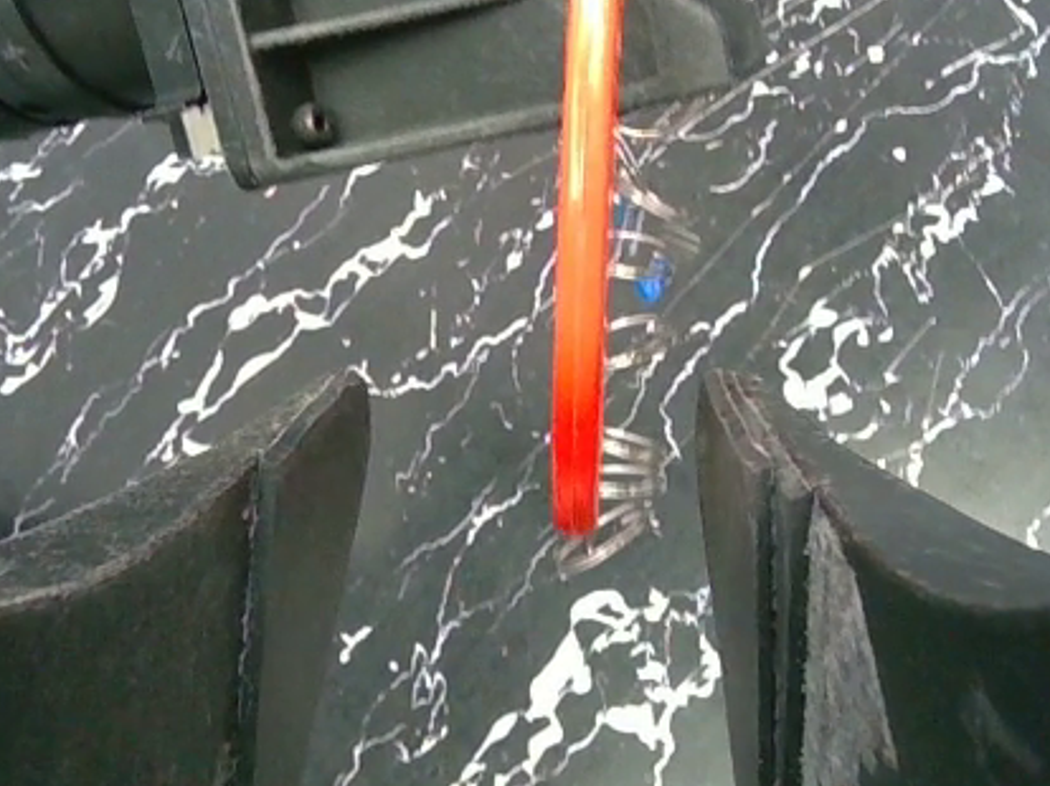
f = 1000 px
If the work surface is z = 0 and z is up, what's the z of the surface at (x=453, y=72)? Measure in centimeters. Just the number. 22.8
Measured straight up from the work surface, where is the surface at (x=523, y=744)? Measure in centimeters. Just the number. 0.0
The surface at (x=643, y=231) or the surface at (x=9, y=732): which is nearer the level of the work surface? surface at (x=643, y=231)
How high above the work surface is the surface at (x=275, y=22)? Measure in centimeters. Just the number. 24.2
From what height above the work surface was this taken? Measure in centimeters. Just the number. 35.7
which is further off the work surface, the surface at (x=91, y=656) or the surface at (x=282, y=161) surface at (x=91, y=656)
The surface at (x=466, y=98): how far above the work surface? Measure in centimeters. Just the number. 22.5
